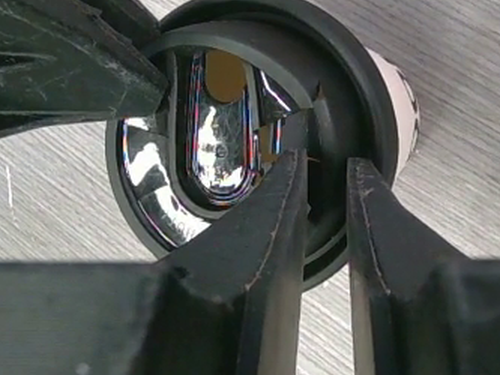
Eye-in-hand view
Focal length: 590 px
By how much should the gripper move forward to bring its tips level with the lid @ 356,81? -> 18 mm
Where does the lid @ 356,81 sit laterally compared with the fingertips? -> Right by 8 mm
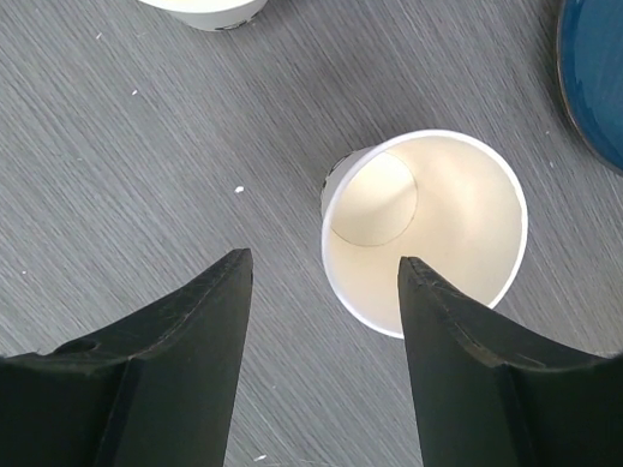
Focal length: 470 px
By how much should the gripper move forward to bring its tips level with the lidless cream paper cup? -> 90 mm
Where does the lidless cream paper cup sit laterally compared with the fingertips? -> Right by 59 mm
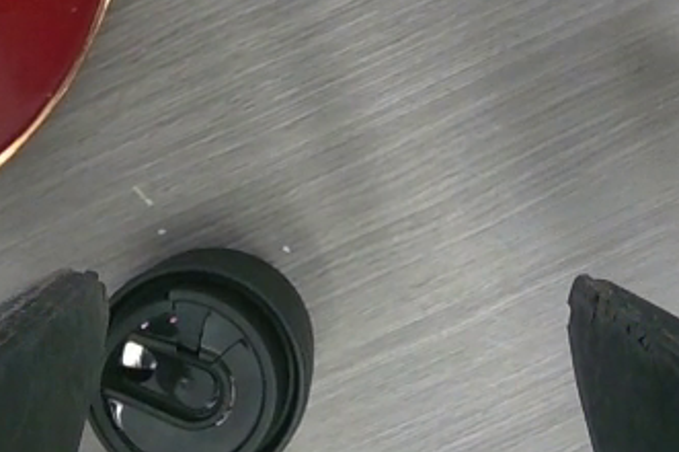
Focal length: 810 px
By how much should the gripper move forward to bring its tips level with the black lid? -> 58 mm
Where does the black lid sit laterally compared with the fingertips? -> Left by 53 mm
